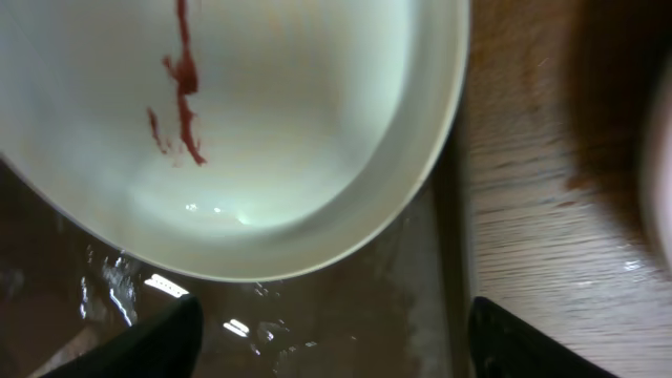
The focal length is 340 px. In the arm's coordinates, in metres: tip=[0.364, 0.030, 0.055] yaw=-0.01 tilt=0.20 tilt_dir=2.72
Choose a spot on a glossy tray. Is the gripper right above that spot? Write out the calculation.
Glossy tray: at (347, 316)
Spot straight below the gripper: (352, 240)
Offset right in the image ≈ -0.004 m
Offset up in the image ≈ -0.056 m
Image right, in the arm's axes = (cos(yaw), sin(yaw)) = (cos(-0.01), sin(-0.01)) = (1.000, -0.010)
Image up, in the arm's axes = (-sin(yaw), cos(yaw)) = (0.010, 1.000)
Move = offset right × image right + offset up × image up = -0.004 × (1.000, -0.010) + (-0.056) × (0.010, 1.000) = (-0.005, -0.056) m
Goal = tip + move = (0.364, 0.030) + (-0.005, -0.056) = (0.359, -0.026) m
Distance to move = √((-0.005)² + (-0.056)²) = 0.056 m
Lined up (within 0.02 m)? 0.056 ≥ 0.02, so no
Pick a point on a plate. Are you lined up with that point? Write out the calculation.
Plate: at (264, 126)
Spot straight below the gripper: (352, 240)
Offset right in the image ≈ -0.039 m
Offset up in the image ≈ 0.041 m
Image right, in the arm's axes = (cos(yaw), sin(yaw)) = (cos(-0.01), sin(-0.01)) = (1.000, -0.010)
Image up, in the arm's axes = (-sin(yaw), cos(yaw)) = (0.010, 1.000)
Move = offset right × image right + offset up × image up = -0.039 × (1.000, -0.010) + 0.041 × (0.010, 1.000) = (-0.039, 0.041) m
Goal = tip + move = (0.364, 0.030) + (-0.039, 0.041) = (0.325, 0.071) m
Distance to move = √((-0.039)² + 0.041²) = 0.057 m
Lined up (within 0.02 m)? 0.057 ≥ 0.02, so no
